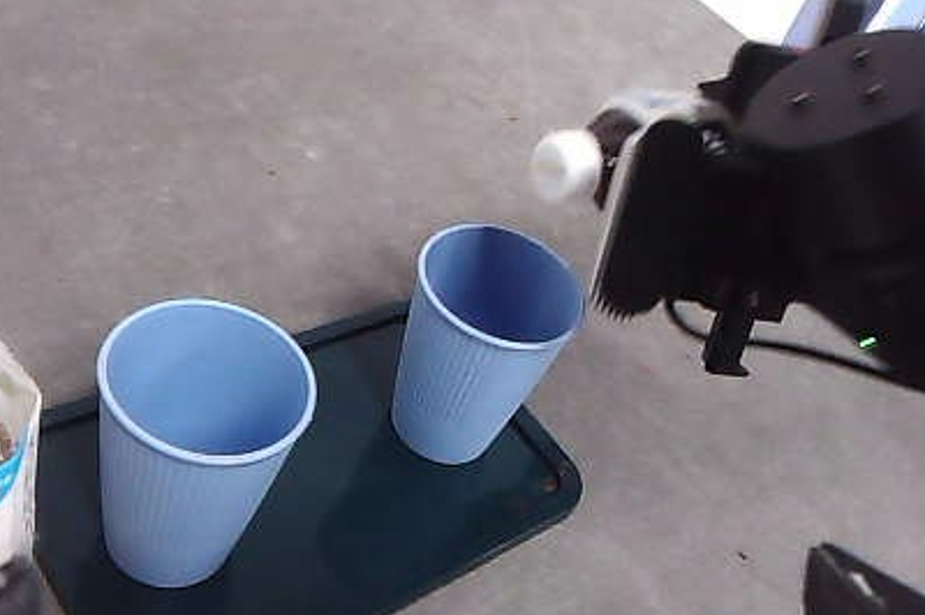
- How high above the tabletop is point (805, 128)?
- Its height is 27.9 centimeters.
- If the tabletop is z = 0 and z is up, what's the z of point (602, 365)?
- Its height is 0.0 centimeters.
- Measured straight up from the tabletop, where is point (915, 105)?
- Its height is 30.0 centimeters.
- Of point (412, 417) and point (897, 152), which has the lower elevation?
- Point (412, 417) is lower.
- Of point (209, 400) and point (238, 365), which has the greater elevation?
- It's point (238, 365).
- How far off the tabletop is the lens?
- It's 42.1 centimeters up.
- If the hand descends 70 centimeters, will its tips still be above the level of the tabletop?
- No
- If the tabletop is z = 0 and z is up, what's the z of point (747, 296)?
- Its height is 20.5 centimeters.
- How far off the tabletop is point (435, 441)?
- It's 1.7 centimeters up.
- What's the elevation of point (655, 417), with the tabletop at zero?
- It's 0.0 centimeters up.
